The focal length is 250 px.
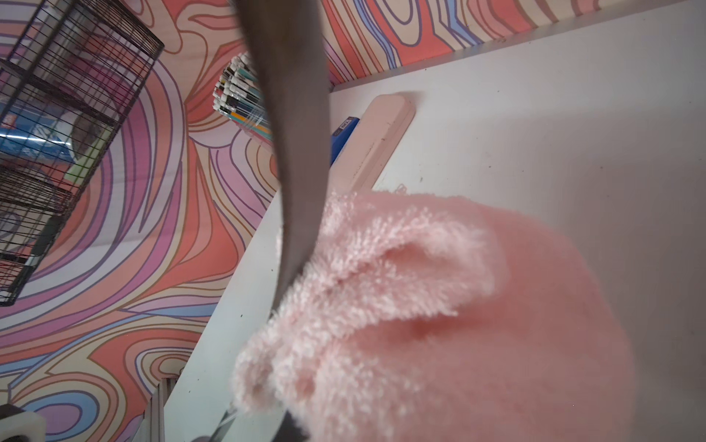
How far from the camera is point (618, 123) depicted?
183 mm

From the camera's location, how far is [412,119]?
33.7cm

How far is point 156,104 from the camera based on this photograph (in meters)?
0.45

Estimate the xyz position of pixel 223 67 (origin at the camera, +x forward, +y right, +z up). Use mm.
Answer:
(488, -232, 283)

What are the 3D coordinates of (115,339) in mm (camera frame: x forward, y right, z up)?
(490, -447, -220)

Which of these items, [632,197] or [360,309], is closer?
[360,309]

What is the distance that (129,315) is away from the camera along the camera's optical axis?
19.45 inches

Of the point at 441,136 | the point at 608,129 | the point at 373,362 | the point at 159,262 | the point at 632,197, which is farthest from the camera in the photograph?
the point at 159,262

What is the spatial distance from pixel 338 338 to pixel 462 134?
27.7 cm

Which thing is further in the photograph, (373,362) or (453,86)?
(453,86)

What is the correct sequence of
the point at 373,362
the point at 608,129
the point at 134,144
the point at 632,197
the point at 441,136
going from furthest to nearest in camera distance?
the point at 134,144 > the point at 441,136 > the point at 608,129 > the point at 632,197 > the point at 373,362

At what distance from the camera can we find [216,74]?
48.5 cm

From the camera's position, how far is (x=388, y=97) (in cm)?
34.2

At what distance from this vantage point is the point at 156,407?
1.693 feet

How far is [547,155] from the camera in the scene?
20.7 cm

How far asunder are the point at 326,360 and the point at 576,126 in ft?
0.86

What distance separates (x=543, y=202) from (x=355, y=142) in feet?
0.75

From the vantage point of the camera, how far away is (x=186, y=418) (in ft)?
1.38

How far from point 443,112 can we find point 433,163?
2.76 inches

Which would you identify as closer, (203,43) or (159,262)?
(203,43)

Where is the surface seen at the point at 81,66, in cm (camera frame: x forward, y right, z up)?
(37.0, -39.0, 21.7)

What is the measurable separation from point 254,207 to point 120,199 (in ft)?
0.79

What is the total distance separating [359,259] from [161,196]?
0.55m
